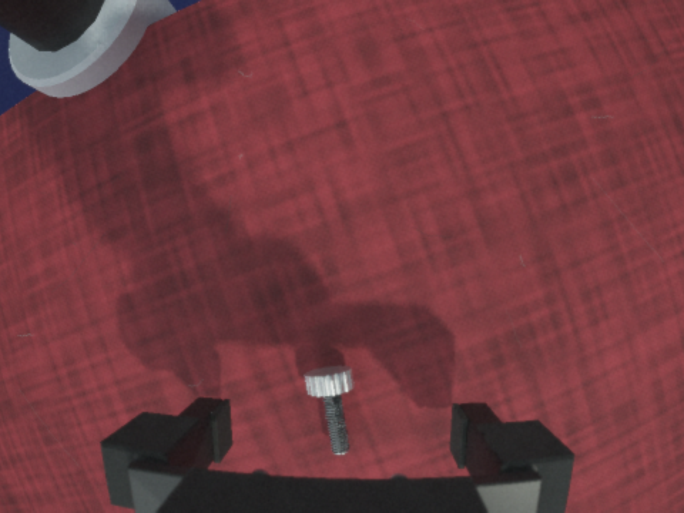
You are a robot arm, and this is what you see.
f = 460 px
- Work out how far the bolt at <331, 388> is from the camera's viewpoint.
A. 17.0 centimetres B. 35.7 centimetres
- A
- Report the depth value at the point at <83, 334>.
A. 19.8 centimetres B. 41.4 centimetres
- A
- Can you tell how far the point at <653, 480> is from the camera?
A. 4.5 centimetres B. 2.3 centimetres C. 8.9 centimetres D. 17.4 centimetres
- D
